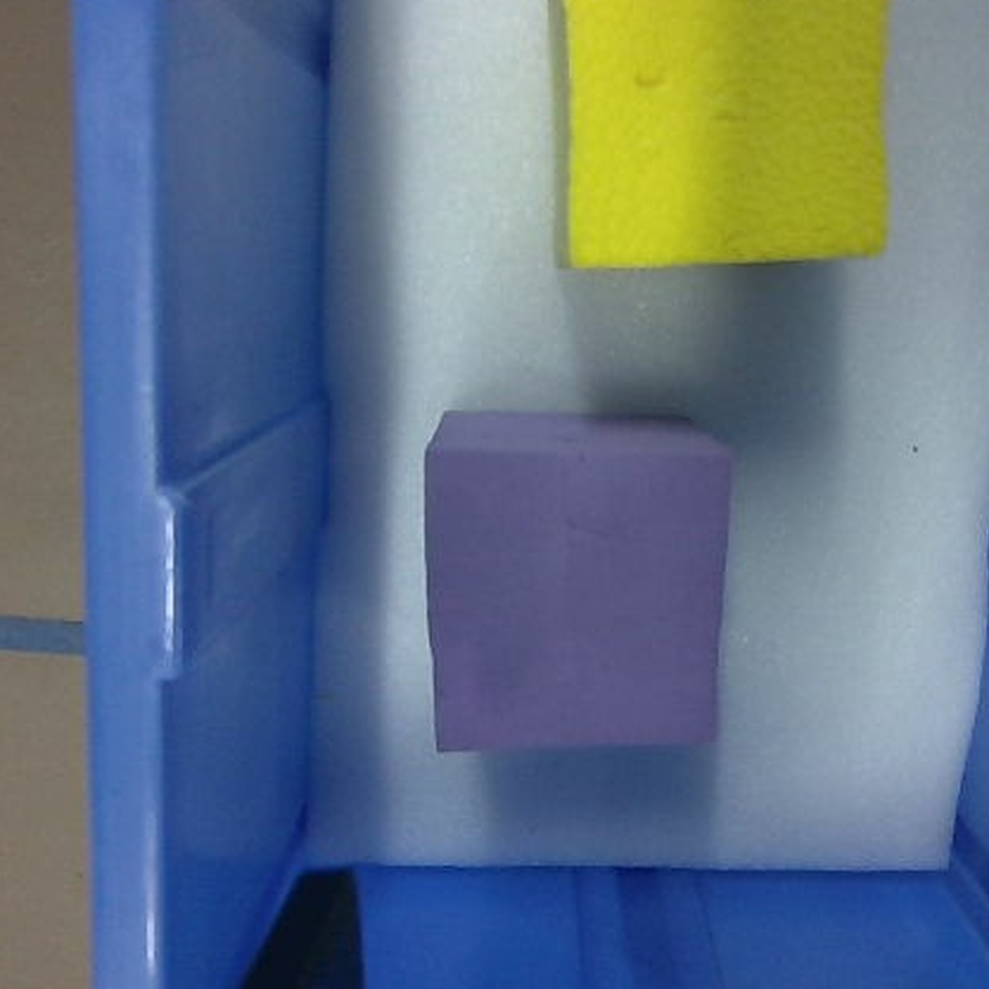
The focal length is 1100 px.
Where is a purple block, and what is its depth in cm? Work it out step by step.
Position in the image: (577, 615)
Opposite edges: (428, 582), (724, 582)
Span in the image = 724 - 428 = 296 px
Actual span: about 5.7 cm
Depth = focal length * actual span / span in the image = 1100 * 5.7 / 296 = 21.2 cm
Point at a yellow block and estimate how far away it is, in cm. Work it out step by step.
Position in the image: (719, 93)
Opposite edges: (568, 97), (885, 97)
Span in the image = 885 - 568 = 317 px
Actual span: about 5.7 cm
Depth = focal length * actual span / span in the image = 1100 * 5.7 / 317 = 19.8 cm
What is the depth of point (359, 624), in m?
0.272
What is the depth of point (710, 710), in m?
0.220
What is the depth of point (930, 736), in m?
0.289
